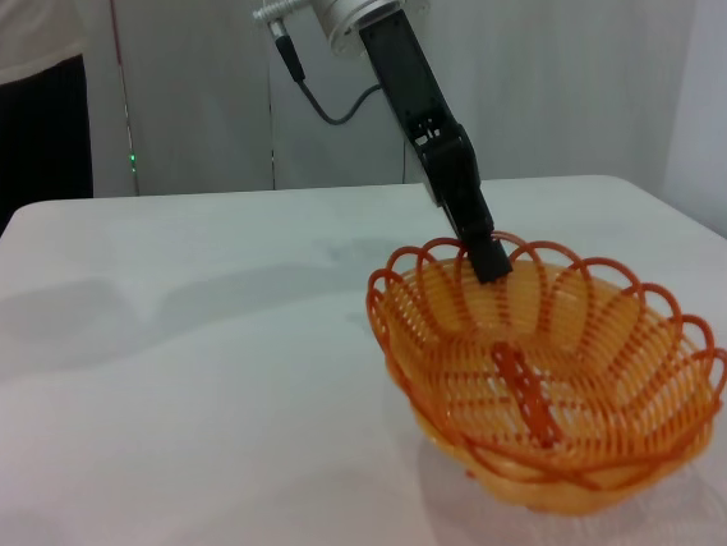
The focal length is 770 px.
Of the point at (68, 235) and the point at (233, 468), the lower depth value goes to the point at (233, 468).
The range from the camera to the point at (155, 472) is 396 mm.
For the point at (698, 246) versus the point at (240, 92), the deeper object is the point at (240, 92).
